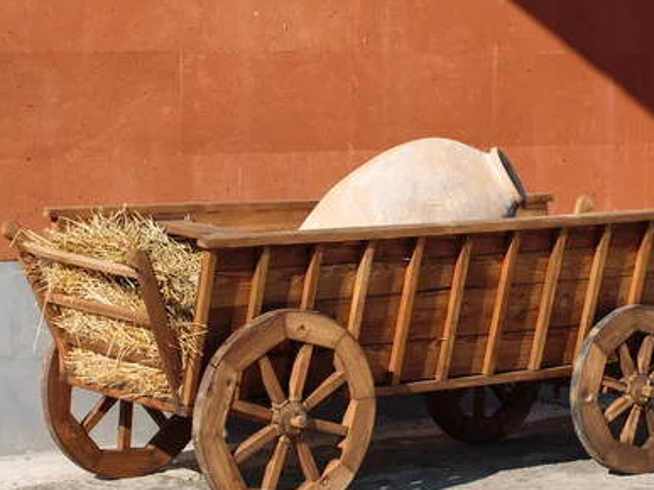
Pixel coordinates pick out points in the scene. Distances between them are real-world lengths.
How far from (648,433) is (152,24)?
3.67m

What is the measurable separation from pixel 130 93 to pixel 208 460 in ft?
9.71

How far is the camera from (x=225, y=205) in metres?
9.88

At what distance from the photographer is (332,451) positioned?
1015 cm

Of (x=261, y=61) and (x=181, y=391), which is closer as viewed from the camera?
(x=181, y=391)

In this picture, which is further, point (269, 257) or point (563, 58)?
point (563, 58)

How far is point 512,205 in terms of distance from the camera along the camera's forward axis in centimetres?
945

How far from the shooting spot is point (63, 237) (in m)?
8.75

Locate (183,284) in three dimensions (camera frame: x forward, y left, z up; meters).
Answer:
(8.37, 0.67, -0.18)

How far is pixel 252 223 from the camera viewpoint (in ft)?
32.7

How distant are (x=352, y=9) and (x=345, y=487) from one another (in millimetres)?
3560

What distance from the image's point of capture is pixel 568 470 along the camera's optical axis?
9669mm

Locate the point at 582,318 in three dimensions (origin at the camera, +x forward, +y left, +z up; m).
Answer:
(9.41, -1.33, -0.38)

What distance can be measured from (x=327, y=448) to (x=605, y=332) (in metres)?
2.00

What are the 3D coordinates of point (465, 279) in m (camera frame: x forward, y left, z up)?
(8.95, -0.69, -0.17)

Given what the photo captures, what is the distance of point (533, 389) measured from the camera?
10.5 m

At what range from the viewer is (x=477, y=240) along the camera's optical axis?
895 centimetres

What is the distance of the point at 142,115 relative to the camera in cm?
1043

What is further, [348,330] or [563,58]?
[563,58]

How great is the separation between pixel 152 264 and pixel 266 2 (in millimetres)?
2878

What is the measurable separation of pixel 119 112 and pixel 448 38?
2.27 m
